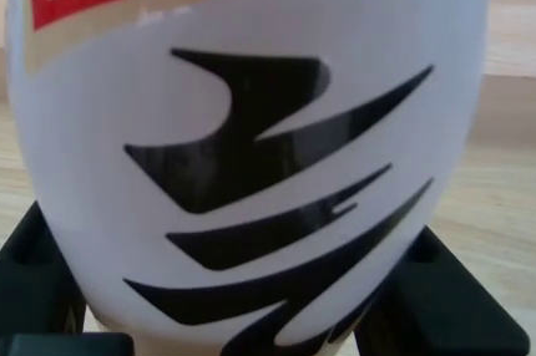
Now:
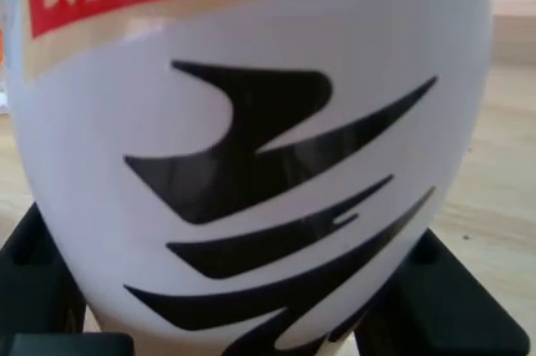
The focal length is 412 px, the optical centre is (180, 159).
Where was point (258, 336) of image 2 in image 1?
on the gripper
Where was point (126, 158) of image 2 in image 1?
moved
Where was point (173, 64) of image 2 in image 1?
moved
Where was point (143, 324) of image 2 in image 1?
moved
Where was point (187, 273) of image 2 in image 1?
moved
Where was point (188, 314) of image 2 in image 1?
on the gripper
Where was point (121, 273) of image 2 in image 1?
moved
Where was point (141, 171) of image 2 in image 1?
moved
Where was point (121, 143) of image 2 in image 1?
moved
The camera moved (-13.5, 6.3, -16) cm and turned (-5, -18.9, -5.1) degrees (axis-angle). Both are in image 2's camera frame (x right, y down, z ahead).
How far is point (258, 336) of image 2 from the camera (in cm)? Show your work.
Match in image 1: it moves with the camera, so can't triangulate
Estimated depth ≈ 7.0 cm
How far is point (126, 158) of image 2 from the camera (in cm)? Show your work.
Match in image 1: it moved, so can't triangulate
Estimated depth ≈ 5.5 cm
